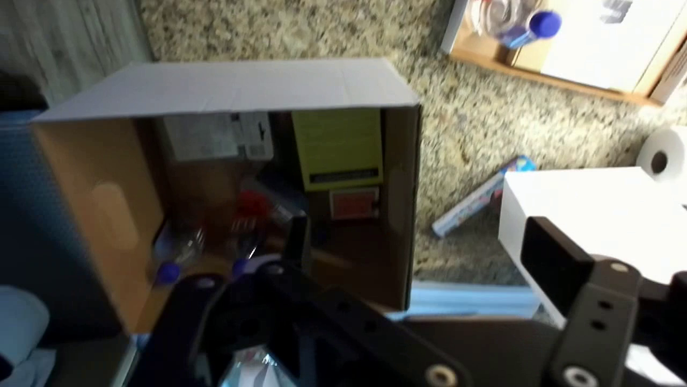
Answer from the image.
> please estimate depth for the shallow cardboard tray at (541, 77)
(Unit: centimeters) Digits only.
63.5
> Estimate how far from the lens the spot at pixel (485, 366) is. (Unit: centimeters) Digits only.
8.2
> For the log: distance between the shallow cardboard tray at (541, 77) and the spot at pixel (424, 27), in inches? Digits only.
8.2
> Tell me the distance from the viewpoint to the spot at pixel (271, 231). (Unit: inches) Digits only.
27.7
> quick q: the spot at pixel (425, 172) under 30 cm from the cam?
no
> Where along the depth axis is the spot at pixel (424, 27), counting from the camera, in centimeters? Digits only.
60.9
